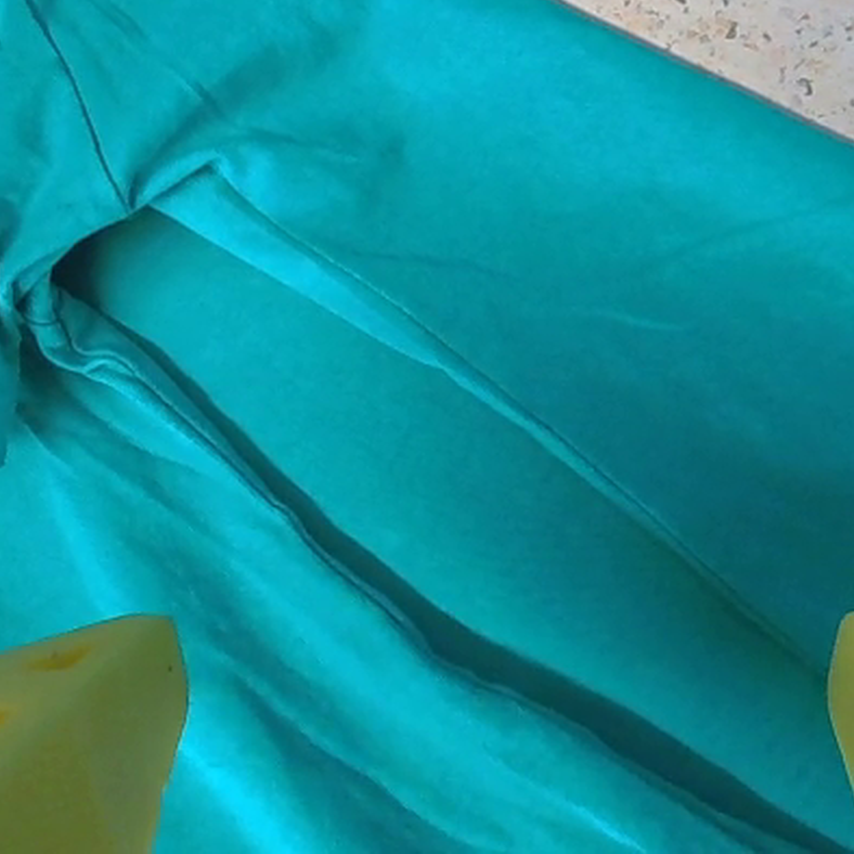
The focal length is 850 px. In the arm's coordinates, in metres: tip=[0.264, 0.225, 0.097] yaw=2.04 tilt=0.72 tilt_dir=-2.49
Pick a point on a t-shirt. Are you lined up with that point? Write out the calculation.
T-shirt: pixel (280, 285)
Spot straight below the gripper: (567, 612)
Error right in the picture ≈ -0.065 m
Error up in the picture ≈ 0.072 m
Picture right, in the arm's axes = (cos(yaw), sin(yaw)) = (cos(2.04), sin(2.04)) = (-0.452, 0.892)
Picture up, in the arm's axes = (-sin(yaw), cos(yaw)) = (-0.892, -0.452)
Move = error right × picture right + error up × picture up = -0.065 × (-0.452, 0.892) + 0.072 × (-0.892, -0.452) = (-0.035, -0.091) m
Goal = tip + move = (0.264, 0.225) + (-0.035, -0.091) = (0.229, 0.134) m
Distance to move = √((-0.035)² + (-0.091)²) = 0.097 m
Lined up (within 0.02 m)? 0.097 ≥ 0.02, so no
